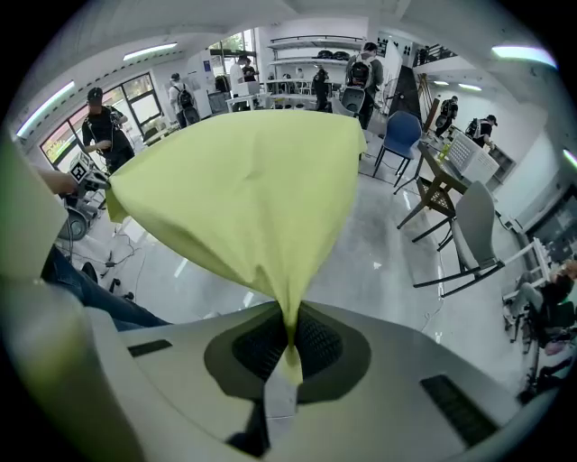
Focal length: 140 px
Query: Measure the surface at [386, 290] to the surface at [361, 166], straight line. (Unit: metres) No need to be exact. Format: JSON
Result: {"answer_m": 1.92}
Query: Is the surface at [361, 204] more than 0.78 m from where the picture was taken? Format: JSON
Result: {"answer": true}
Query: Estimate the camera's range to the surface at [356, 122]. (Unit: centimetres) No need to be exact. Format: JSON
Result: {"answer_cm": 52}
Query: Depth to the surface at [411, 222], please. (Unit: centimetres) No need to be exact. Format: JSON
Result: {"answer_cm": 137}
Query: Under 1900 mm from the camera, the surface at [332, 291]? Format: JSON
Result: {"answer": true}
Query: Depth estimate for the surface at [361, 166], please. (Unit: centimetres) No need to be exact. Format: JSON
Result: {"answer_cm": 200}
